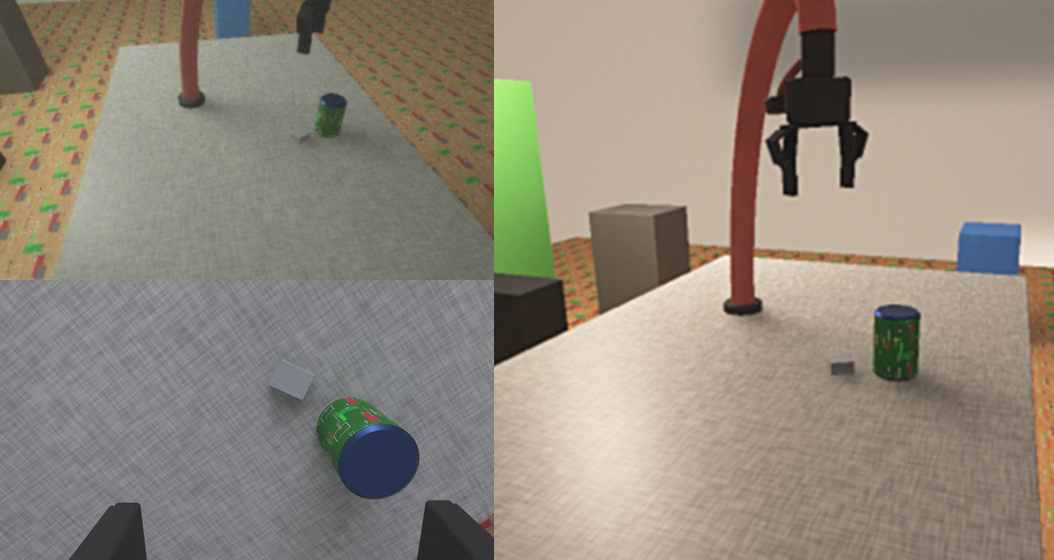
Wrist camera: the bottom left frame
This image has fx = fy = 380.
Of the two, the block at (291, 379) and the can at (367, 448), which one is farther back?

block

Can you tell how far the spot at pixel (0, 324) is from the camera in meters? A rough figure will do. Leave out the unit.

0.40

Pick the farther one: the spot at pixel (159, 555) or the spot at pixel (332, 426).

spot at pixel (159, 555)

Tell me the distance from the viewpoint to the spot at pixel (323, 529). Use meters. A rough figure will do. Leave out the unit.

0.48

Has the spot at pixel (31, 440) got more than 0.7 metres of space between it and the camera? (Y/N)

N

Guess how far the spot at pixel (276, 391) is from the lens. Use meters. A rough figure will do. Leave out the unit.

0.43

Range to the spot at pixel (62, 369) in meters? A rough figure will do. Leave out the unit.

0.42

